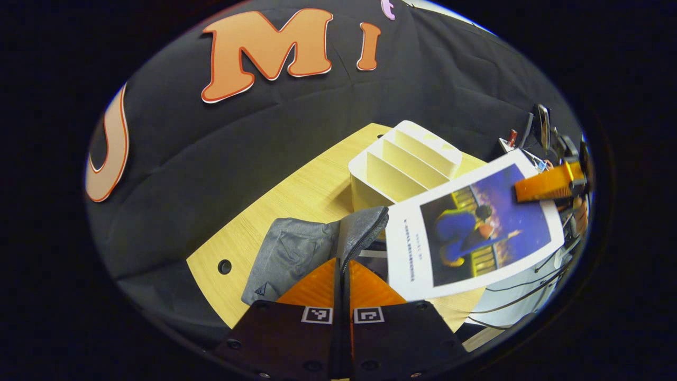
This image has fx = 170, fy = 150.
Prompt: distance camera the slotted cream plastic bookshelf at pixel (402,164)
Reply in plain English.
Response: The scene depth at the slotted cream plastic bookshelf at pixel (402,164) is 46.0 centimeters.

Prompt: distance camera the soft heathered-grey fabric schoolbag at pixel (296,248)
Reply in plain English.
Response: The scene depth at the soft heathered-grey fabric schoolbag at pixel (296,248) is 38.5 centimeters.

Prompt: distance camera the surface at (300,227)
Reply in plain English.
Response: The scene depth at the surface at (300,227) is 42.7 centimeters.

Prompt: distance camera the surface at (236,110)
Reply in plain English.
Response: The scene depth at the surface at (236,110) is 29.2 centimeters.

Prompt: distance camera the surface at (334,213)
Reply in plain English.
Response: The scene depth at the surface at (334,213) is 50.0 centimeters.

